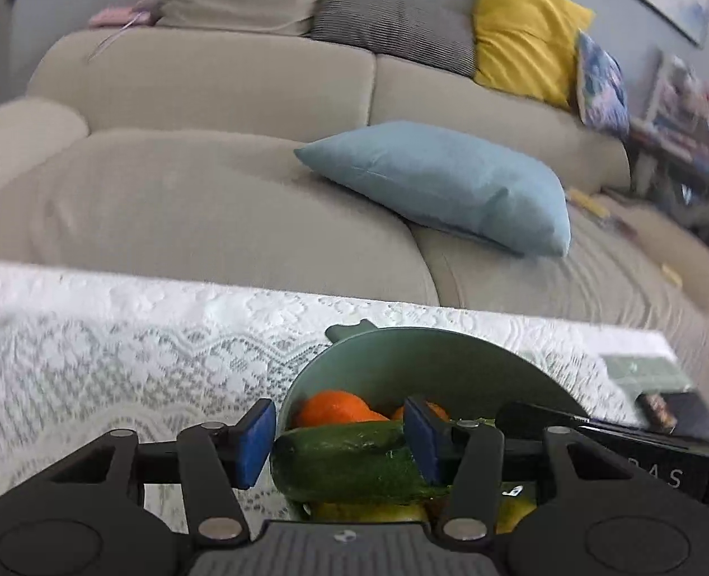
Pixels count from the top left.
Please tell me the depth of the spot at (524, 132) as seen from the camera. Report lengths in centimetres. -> about 114.1 cm
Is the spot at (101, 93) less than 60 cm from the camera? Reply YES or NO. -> NO
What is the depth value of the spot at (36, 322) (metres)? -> about 0.299 m
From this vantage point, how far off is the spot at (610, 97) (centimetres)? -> about 111.2 cm
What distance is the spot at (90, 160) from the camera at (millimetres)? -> about 624 mm
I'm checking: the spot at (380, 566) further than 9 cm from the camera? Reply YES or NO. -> NO
